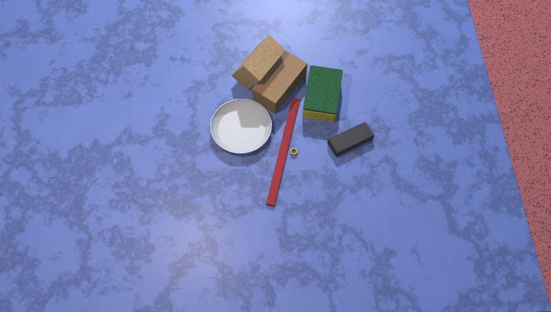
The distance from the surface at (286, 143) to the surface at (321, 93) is 5 inches.
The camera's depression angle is 66 deg.
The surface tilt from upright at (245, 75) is 0 deg.
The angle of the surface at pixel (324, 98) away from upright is 90 deg.
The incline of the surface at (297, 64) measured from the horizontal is 0 deg.
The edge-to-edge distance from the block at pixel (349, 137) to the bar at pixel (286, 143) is 3 inches.
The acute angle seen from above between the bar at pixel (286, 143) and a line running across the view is 77 deg.
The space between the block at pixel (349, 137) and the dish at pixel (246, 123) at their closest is 4 inches.
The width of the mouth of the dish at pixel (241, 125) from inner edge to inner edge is 5 inches.
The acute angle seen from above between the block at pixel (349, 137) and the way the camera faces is 62 deg.
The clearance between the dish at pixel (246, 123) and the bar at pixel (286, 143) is 1 inch.
